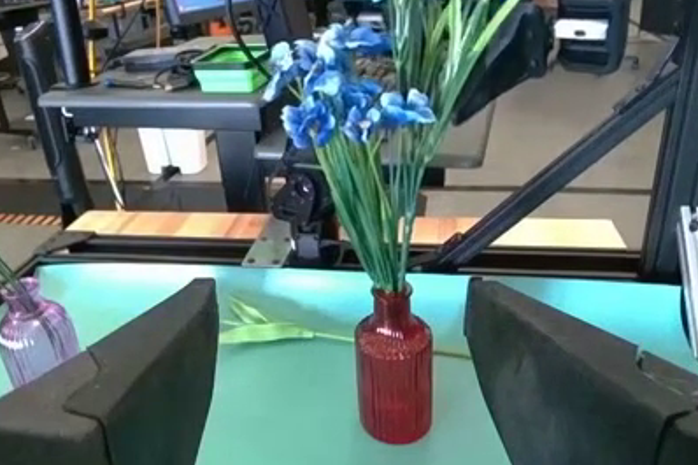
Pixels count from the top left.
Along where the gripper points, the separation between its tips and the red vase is 26.5 cm.
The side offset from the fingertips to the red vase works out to 6.1 cm to the right.
